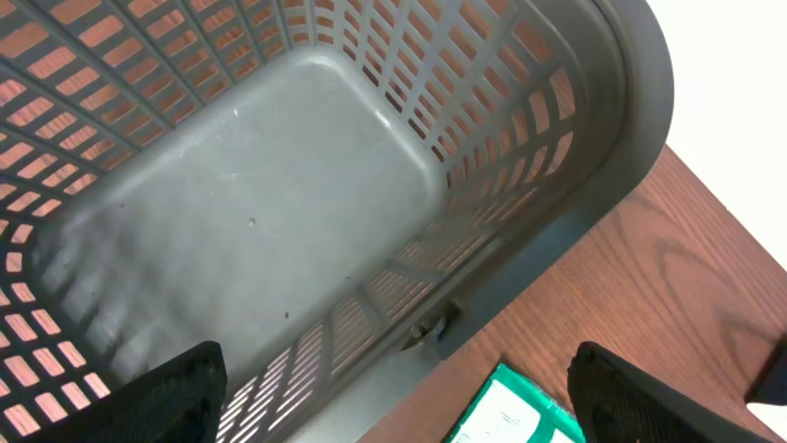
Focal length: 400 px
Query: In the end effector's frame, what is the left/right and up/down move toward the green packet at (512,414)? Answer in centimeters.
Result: right: 11.9 centimeters, down: 28.4 centimeters
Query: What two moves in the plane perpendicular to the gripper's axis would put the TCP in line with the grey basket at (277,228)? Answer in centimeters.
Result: left: 12.1 centimeters, down: 11.2 centimeters
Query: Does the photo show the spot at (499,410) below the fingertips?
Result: yes
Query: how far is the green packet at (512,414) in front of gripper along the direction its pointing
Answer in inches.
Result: approx. 8.2 inches
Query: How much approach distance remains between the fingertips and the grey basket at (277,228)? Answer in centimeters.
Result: approx. 29.1 centimeters
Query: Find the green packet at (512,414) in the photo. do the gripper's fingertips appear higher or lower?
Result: higher
